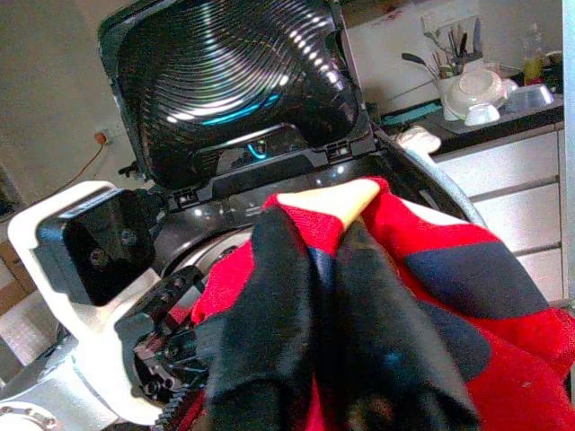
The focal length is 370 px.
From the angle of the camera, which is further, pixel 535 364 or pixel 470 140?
pixel 470 140

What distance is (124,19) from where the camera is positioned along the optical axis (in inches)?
24.83

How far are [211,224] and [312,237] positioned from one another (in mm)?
628

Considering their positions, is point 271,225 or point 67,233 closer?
point 271,225

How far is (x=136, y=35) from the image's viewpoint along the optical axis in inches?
24.86

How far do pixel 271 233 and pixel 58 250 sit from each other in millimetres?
96

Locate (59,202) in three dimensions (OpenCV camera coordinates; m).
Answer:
(-0.092, -0.004, 0.147)

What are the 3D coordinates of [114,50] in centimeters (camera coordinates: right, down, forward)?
(-31.0, -28.9, 64.9)

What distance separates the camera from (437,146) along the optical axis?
1083 mm

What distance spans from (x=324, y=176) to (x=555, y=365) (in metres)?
0.520

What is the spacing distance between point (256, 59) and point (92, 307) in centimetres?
52.6

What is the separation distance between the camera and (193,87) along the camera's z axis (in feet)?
2.051

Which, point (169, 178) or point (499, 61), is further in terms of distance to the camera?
point (499, 61)

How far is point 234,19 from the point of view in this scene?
23.16 inches

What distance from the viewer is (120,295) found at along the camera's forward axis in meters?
0.149

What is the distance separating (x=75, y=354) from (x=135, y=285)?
0.135 feet

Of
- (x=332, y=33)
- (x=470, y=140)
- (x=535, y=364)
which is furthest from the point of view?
(x=470, y=140)

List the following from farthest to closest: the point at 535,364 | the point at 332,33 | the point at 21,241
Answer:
1. the point at 332,33
2. the point at 21,241
3. the point at 535,364

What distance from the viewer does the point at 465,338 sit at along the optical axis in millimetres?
80

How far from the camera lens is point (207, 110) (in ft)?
2.061

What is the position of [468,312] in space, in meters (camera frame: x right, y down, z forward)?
(0.048, 0.027, 0.097)

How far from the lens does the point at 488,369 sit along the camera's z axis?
0.260 feet

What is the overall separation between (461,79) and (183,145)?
40.38 inches
